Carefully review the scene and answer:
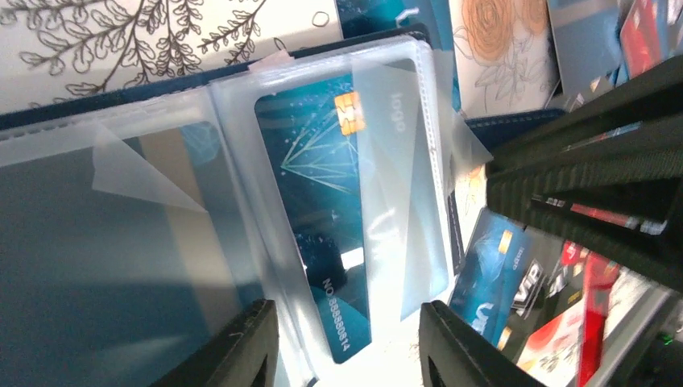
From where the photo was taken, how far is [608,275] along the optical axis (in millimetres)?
279

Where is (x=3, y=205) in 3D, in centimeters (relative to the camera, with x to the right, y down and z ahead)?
(-6.4, 0.2, 6.5)

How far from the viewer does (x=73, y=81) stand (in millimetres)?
73

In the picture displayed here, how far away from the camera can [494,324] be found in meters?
0.186

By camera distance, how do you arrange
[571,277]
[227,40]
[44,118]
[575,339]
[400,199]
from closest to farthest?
[44,118]
[227,40]
[400,199]
[571,277]
[575,339]

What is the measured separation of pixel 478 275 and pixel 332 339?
0.096m

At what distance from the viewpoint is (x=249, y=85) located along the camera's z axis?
0.084 m

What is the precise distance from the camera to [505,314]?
19.1cm

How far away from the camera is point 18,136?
0.216ft

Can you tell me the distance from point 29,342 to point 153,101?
55mm

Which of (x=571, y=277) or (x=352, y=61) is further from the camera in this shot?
(x=571, y=277)

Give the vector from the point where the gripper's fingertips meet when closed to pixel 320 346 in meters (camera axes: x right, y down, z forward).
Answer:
(-0.009, 0.012, 0.011)

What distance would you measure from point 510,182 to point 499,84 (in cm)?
5.9

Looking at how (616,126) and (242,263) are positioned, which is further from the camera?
(616,126)

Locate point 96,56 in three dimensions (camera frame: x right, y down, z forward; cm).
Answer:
(-5.3, -2.9, 7.4)

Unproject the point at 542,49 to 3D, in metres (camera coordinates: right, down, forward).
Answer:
(0.104, -0.074, 0.180)

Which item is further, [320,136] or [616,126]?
[616,126]

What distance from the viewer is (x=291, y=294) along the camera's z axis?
0.322 ft

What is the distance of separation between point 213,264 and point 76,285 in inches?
1.09

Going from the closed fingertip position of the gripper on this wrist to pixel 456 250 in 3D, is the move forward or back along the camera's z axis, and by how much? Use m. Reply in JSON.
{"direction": "forward", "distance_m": 0.055}

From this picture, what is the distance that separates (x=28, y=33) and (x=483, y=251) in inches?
7.01

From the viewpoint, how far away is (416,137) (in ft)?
0.376

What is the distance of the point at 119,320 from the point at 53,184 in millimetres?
33

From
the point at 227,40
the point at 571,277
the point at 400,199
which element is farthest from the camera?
the point at 571,277

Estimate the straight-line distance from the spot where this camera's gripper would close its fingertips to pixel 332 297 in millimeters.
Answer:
11

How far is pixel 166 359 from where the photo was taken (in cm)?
8.5

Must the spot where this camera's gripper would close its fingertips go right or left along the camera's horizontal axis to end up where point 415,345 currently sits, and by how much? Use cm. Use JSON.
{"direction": "right", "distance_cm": 3.0}
